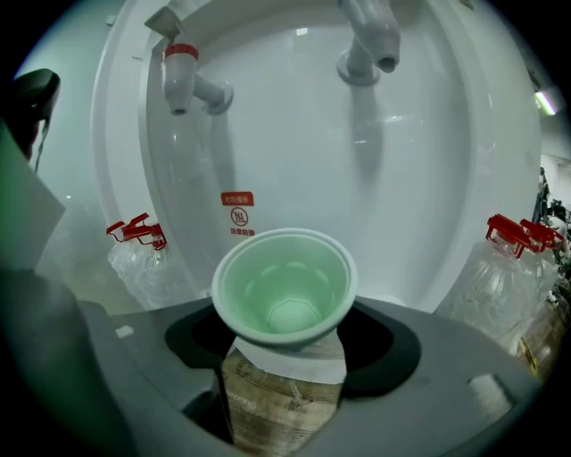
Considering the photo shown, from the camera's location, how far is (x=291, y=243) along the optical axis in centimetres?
8.8

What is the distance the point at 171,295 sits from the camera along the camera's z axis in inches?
9.59
